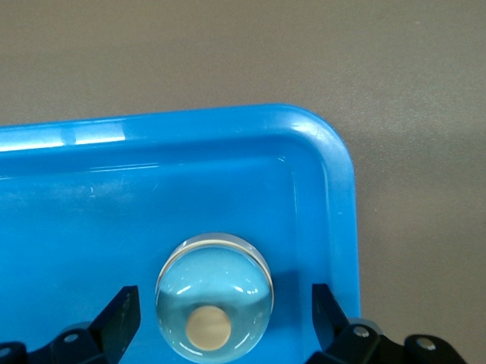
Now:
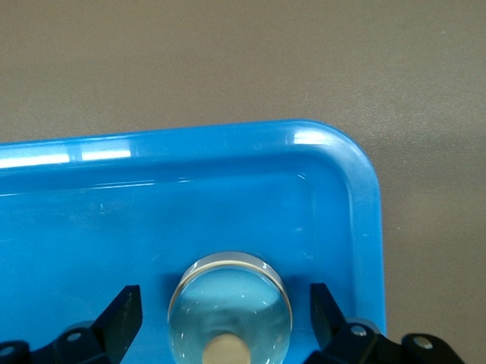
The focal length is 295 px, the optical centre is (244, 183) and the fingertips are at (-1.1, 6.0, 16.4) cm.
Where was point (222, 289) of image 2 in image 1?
[207, 266]
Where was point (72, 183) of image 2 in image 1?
[63, 167]
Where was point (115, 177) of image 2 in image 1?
[105, 161]
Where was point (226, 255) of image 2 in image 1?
[212, 235]
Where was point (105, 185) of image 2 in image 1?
[95, 169]
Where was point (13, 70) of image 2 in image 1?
[4, 57]
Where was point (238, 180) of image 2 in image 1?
[224, 164]
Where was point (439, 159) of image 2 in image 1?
[414, 144]
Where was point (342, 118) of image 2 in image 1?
[322, 105]
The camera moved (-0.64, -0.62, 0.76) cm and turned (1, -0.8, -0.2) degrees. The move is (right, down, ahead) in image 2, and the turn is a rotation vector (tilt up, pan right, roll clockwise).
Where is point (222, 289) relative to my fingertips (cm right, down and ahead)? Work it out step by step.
Match in image 1: (207, 266)
Lens distortion: small
Without the rotation = (207, 266) rotated by (-1, 0.8, 0.2) degrees = (211, 271)
Shift in y = 271 − 289 = -18 px
Pixels from centre = 271 − 183 = 88 px
Depth = (focal length × move down − pixels from centre × move ahead) / shift = (295 × (-0.62) − 88 × 0.76) / (-18) = (-182.9 − 66.88) / (-18) = -249.78 / (-18) = 13.9 cm
Right of the camera = (x − centre x) × depth / focal length = (222 − 244) × 13.9 / 295 = -1.0 cm
Down from the camera = (y − centre y) × depth / focal length = (289 − 183) × 13.9 / 295 = 5.0 cm
From the fingertips = (right, down, depth) − fingertips = (-1.0, 5.0, 13.9) − (-1.1, 6.0, 16.4) = (0.1, -1.0, -2.5) cm
Between the fingers? maybe
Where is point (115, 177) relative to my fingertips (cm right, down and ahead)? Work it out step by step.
Match in image 1: (105, 161)
Lens distortion: small
Without the rotation = (105, 161) rotated by (-1, 0.8, 0.2) degrees = (110, 166)
Shift in y = 166 − 177 = -11 px
Pixels from centre = 166 − 183 = -17 px
Depth = (focal length × move down − pixels from centre × move ahead) / shift = (295 × (-0.62) − (-17) × 0.76) / (-11) = (-182.9 − (-12.92)) / (-11) = -169.98 / (-11) = 15.5 cm
Right of the camera = (x − centre x) × depth / focal length = (115 − 244) × 15.5 / 295 = -6.8 cm
Down from the camera = (y − centre y) × depth / focal length = (177 − 183) × 15.5 / 295 = -0.3 cm
From the fingertips = (right, down, depth) − fingertips = (-6.8, -0.3, 15.5) − (-1.1, 6.0, 16.4) = (-5.7, -6.3, -0.9) cm
Between the fingers? no
